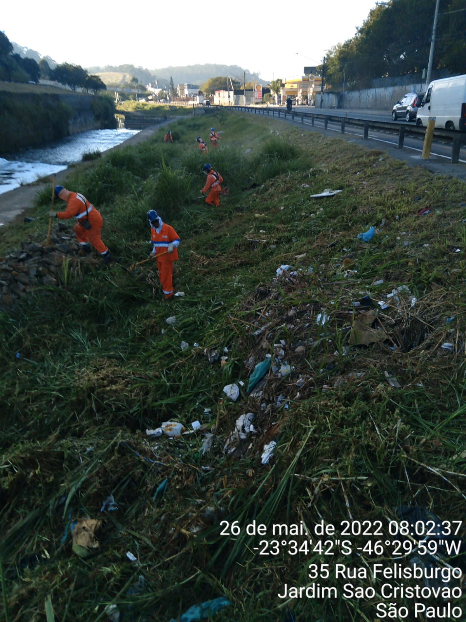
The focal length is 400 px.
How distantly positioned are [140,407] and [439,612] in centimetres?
279

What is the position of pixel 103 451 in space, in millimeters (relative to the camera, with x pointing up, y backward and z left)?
(-1150, -3285, 1058)

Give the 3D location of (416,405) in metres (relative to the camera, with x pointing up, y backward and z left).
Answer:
(-0.67, -2.85, -1.30)

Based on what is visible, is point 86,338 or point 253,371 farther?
point 86,338

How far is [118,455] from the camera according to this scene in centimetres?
325

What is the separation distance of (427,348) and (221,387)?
1.92 metres

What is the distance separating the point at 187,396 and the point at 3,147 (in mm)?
35979

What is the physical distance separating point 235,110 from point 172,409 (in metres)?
48.4

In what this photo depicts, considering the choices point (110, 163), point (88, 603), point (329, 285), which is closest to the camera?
point (88, 603)

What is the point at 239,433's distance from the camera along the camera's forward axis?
333cm

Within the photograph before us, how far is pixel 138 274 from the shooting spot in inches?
269

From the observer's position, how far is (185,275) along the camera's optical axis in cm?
687

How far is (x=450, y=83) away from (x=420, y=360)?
44.3 ft

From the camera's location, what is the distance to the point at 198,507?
2.78 m

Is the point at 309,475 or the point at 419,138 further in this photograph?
the point at 419,138

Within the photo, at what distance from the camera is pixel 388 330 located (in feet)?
12.1

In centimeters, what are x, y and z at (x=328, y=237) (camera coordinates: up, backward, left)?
(115, -630, -149)

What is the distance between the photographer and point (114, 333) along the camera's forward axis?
5.55 m

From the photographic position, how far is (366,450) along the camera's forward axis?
2.62 meters

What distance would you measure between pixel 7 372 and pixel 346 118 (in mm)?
15587

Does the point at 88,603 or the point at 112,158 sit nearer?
the point at 88,603

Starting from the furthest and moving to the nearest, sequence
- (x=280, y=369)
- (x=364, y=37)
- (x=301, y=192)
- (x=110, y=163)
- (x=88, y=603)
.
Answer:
(x=364, y=37)
(x=110, y=163)
(x=301, y=192)
(x=280, y=369)
(x=88, y=603)

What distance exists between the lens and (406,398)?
291 cm
